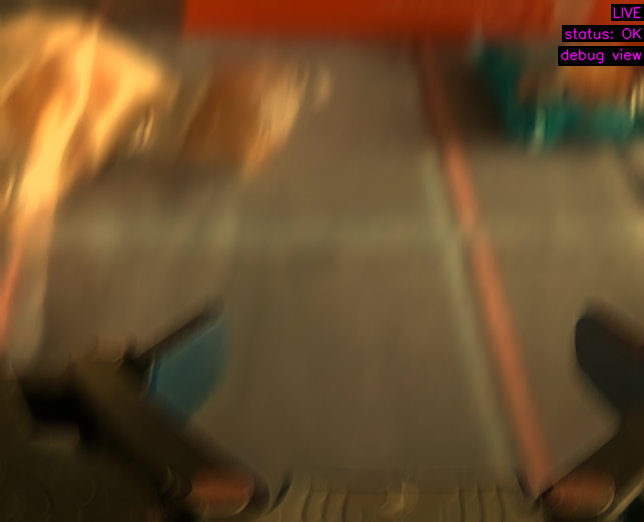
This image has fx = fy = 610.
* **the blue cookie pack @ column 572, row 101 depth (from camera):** 23.9 cm.
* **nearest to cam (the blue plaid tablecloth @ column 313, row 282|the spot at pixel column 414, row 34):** The blue plaid tablecloth @ column 313, row 282.
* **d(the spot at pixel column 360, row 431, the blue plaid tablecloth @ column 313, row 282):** 5.2 cm.
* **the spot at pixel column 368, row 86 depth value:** 25.8 cm.
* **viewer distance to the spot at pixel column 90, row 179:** 21.0 cm.
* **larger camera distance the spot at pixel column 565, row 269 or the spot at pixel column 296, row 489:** The spot at pixel column 565, row 269.
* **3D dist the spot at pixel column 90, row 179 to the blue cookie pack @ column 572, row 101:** 19.7 cm.
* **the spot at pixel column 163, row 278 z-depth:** 19.1 cm.
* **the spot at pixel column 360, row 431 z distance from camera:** 16.9 cm.
